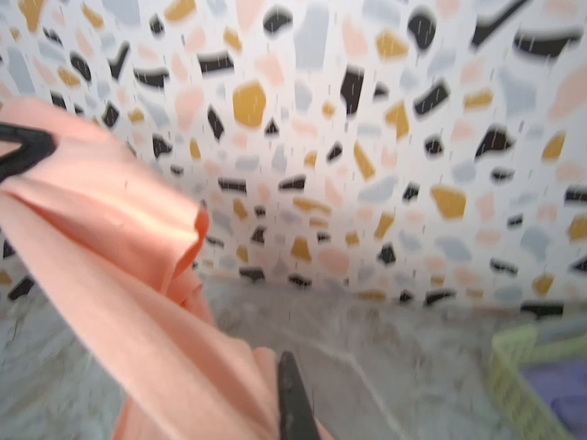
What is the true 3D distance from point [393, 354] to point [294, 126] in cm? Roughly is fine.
35 cm
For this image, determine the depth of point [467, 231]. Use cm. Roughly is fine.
45 cm
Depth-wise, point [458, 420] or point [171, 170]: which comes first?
Point [458, 420]
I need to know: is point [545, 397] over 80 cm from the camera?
No
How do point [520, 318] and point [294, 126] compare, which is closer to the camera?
Point [294, 126]
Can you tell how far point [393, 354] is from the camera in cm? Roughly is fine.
45 cm
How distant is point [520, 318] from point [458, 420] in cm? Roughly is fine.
21 cm
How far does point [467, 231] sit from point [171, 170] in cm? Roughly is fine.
50 cm
